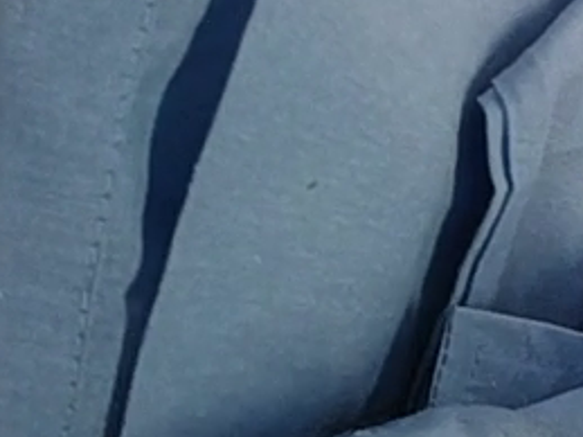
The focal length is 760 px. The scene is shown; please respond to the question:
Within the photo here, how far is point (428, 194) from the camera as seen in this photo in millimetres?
139

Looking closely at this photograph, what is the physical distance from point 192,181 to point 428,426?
2.51 inches

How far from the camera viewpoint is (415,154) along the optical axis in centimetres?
13.5

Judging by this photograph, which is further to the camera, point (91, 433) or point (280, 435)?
point (280, 435)

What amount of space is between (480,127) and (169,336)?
0.251ft

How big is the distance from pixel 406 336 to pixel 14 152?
0.274 feet

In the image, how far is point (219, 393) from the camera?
11.5 centimetres

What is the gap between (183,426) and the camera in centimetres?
11.2

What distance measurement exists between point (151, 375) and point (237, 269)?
0.020 metres

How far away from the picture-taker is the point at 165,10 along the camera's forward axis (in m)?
0.101

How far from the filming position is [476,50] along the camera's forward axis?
5.66 inches

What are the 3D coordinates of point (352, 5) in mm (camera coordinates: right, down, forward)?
(10, -35, 121)

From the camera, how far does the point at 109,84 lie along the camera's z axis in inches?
3.86

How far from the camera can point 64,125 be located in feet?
0.311

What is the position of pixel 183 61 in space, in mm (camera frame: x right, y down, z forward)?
(-15, -22, 104)

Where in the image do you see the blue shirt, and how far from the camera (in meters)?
[302, 111], 0.117 meters
